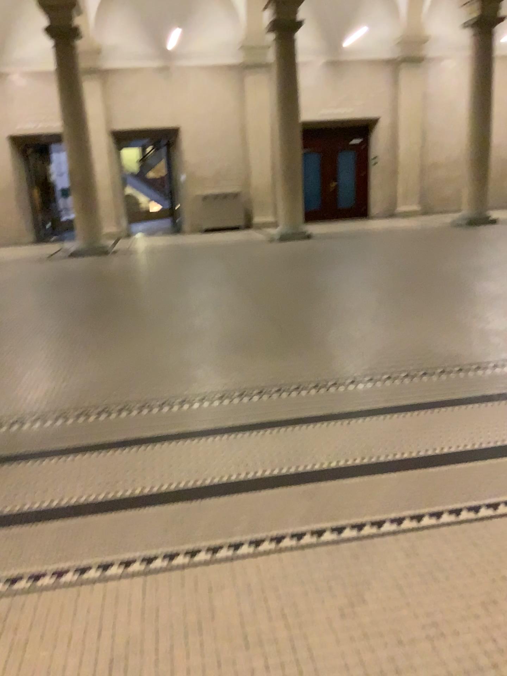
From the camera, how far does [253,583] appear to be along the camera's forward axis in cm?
187

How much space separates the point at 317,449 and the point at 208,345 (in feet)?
6.53

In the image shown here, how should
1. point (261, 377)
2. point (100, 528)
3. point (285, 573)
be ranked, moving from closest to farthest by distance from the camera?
point (285, 573)
point (100, 528)
point (261, 377)

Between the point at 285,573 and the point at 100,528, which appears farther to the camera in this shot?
the point at 100,528

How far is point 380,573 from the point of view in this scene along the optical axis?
193 centimetres

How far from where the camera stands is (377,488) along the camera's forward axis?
7.83 ft

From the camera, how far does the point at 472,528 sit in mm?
2113

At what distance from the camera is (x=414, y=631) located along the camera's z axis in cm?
169

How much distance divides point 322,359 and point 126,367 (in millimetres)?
1475

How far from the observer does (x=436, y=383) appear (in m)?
3.54

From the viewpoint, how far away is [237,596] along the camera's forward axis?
5.99 feet

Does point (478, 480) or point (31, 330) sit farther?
point (31, 330)

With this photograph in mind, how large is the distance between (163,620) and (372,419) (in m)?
1.70

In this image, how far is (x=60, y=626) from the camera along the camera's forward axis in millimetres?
1773

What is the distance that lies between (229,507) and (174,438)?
782 mm

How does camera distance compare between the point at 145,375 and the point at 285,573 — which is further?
the point at 145,375

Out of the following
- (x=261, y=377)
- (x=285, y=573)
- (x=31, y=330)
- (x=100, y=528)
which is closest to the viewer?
(x=285, y=573)

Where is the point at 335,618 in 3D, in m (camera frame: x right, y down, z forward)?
(0.26, 0.90, 1.75)

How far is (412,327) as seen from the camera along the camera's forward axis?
4.78 meters

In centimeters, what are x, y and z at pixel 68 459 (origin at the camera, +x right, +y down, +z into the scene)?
(-94, 66, 288)

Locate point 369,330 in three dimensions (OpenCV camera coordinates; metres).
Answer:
(1.01, 0.00, 4.83)

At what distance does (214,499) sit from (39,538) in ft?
2.33

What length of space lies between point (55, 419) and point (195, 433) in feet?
2.90
